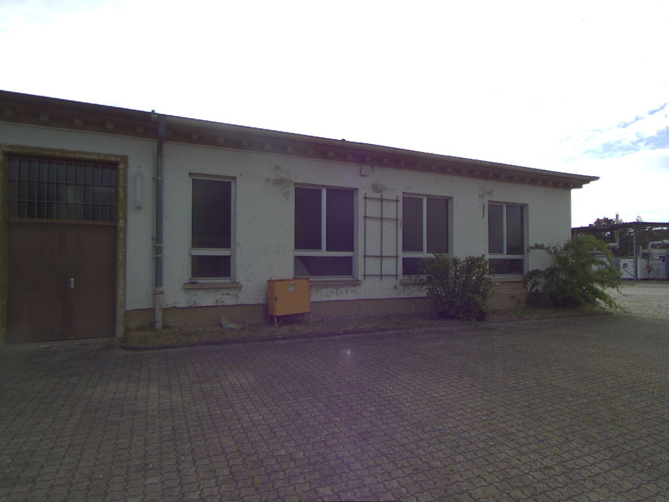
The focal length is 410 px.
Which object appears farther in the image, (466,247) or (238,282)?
(466,247)

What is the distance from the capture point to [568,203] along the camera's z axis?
44.0ft

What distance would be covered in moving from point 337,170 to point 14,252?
6.55 metres

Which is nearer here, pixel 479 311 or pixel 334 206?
pixel 479 311

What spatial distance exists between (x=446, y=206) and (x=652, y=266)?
54.9 metres

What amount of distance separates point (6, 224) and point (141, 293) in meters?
2.45

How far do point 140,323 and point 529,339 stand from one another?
7.59 meters

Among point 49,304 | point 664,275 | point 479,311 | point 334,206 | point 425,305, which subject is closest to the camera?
point 49,304

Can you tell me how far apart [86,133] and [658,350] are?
1085 centimetres

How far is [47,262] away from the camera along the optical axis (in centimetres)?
788

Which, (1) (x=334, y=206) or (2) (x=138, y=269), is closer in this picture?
(2) (x=138, y=269)

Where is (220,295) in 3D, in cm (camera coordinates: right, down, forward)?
(-243, 92, 893)

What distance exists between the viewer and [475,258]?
10141mm

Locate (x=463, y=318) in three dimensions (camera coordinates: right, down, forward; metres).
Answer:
(3.08, 1.55, 9.65)

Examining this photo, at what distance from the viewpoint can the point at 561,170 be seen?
12.4 meters

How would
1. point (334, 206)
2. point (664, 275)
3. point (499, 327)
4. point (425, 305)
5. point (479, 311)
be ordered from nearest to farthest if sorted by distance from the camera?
point (499, 327) → point (479, 311) → point (425, 305) → point (334, 206) → point (664, 275)

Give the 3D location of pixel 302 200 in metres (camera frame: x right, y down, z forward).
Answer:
(-1.23, -1.92, 16.33)

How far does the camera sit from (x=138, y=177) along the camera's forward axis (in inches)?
328

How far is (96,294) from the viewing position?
320 inches

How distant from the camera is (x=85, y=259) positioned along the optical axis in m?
8.11

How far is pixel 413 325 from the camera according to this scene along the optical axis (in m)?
8.95

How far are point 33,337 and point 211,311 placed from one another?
307cm

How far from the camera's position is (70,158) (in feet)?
26.1
